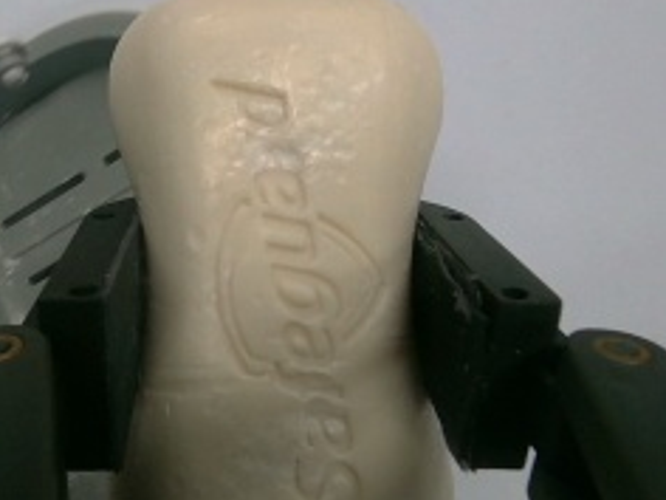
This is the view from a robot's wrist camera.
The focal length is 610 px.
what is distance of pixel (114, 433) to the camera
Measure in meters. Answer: That's 0.077 meters.
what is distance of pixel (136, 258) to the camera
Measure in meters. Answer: That's 0.093 meters.
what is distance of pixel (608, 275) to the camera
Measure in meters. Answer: That's 0.201 meters.
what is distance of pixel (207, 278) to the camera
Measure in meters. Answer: That's 0.091 meters.
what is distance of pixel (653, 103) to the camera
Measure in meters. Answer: That's 0.214 meters.
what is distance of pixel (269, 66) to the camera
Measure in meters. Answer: That's 0.093 meters.
